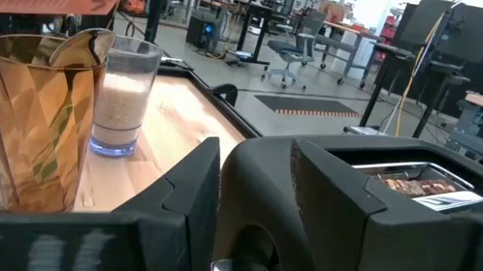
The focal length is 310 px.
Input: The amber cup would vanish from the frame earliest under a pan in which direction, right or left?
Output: right
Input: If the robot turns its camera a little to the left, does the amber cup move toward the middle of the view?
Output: yes
